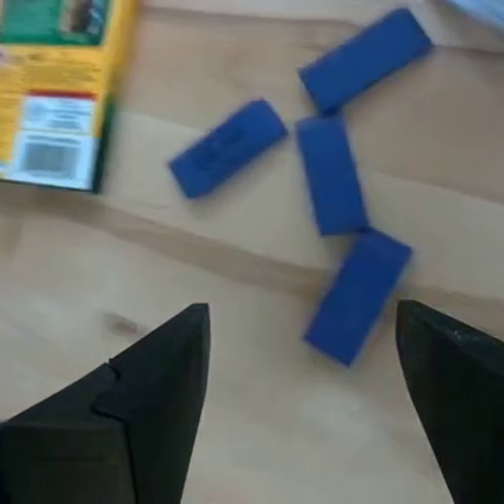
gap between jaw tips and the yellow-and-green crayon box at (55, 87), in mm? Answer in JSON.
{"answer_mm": 176}
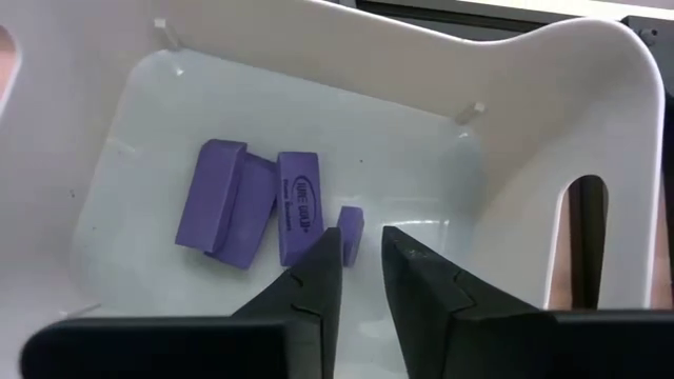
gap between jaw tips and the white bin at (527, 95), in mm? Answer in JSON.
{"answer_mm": 86}
